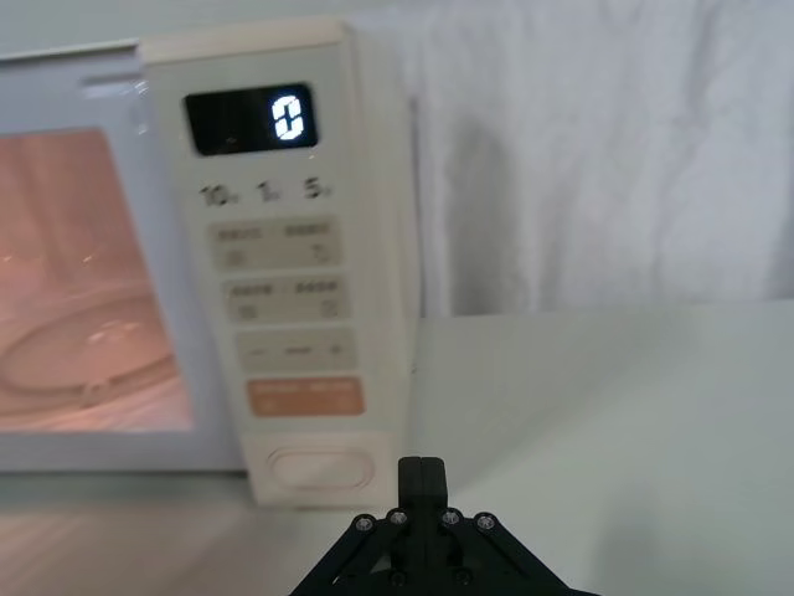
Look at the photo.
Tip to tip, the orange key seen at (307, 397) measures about 0.058 m.
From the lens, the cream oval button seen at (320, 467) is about 0.263 m away.
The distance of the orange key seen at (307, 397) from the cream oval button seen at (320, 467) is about 0.045 m.
